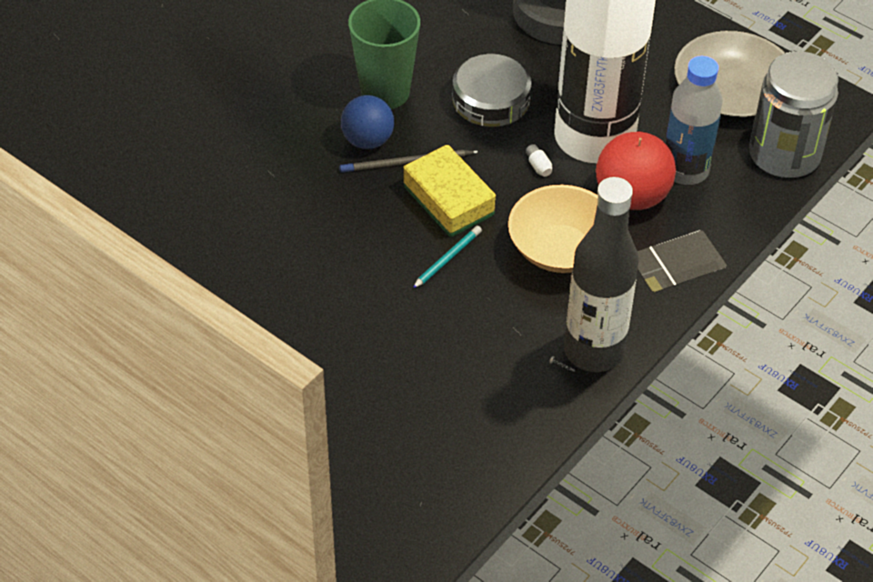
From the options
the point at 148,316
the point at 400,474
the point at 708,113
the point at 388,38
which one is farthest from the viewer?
the point at 388,38

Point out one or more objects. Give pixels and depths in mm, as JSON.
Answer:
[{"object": "sponge", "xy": [449, 190], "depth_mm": 1876}, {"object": "bottle", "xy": [695, 121], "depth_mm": 1855}]

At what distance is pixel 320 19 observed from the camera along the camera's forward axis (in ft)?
6.834

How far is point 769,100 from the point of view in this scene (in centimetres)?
186.8

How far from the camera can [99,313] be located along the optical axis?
1.288 m

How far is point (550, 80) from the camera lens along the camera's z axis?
2.025 meters

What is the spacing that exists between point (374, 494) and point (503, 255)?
12.45 inches

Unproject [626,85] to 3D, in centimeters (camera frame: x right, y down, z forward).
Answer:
(19.4, -21.0, 186.5)

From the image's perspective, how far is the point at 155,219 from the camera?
1.889 metres

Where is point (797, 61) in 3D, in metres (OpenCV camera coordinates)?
(0.373, -0.237, 1.877)

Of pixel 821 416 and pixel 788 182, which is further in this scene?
pixel 821 416

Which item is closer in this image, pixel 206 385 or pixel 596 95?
pixel 206 385

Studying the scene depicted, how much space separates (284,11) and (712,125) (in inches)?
20.96

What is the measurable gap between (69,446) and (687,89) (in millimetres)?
730

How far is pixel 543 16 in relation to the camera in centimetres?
203.9

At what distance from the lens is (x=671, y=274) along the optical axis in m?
1.850

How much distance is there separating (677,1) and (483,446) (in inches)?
26.19

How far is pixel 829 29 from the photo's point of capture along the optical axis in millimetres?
3272
